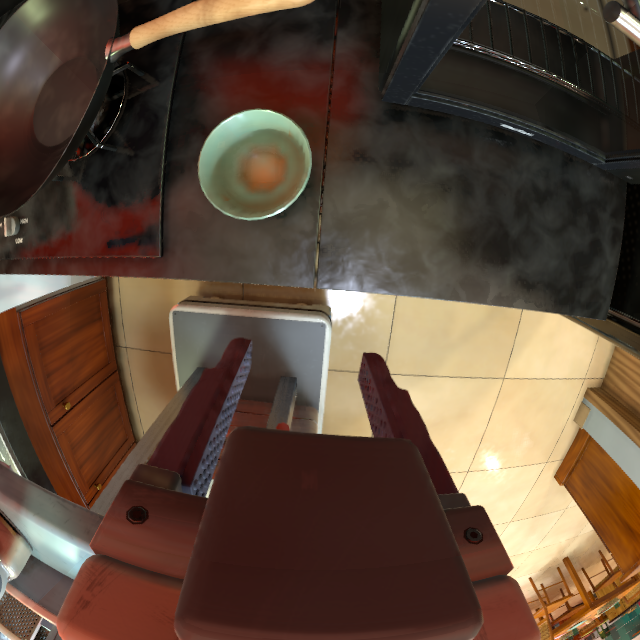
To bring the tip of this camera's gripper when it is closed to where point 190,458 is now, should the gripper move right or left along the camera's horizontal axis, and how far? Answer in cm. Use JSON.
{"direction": "left", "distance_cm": 2.8}

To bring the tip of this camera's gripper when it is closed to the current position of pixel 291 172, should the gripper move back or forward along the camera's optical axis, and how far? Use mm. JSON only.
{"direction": "forward", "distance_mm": 165}

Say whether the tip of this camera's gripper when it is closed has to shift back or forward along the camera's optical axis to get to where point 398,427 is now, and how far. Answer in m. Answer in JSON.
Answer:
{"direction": "back", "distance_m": 0.062}

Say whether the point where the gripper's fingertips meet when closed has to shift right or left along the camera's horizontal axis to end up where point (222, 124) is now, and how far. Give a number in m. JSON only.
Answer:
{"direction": "left", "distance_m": 0.093}

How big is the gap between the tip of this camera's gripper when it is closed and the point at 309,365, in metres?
0.88

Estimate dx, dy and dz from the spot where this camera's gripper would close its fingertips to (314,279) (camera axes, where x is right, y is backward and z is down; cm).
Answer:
(0.1, -21.8, -7.0)

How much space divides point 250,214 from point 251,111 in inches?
4.37

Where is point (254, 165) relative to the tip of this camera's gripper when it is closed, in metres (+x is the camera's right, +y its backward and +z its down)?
(-0.070, -0.171, -0.203)

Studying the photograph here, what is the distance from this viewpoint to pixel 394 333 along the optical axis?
4.033 feet

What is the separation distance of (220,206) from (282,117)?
0.11 m

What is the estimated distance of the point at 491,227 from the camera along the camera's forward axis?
35.5 cm

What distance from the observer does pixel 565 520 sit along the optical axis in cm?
170.3

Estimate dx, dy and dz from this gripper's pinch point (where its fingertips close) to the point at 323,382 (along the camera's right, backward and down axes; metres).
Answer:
(0.019, -0.890, 0.189)

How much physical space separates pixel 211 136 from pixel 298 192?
11.3cm

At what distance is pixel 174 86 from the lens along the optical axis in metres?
0.30

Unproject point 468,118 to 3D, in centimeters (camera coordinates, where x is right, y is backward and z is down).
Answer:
(18.6, -31.2, -25.2)

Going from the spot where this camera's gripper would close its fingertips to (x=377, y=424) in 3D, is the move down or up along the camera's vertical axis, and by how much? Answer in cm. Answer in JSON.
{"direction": "down", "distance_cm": 2.0}

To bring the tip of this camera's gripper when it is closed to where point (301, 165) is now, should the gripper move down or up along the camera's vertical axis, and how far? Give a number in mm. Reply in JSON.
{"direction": "up", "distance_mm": 189}

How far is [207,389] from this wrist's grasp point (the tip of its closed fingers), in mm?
67

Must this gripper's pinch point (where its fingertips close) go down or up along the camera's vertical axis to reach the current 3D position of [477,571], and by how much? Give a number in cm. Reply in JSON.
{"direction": "down", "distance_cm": 2.6}
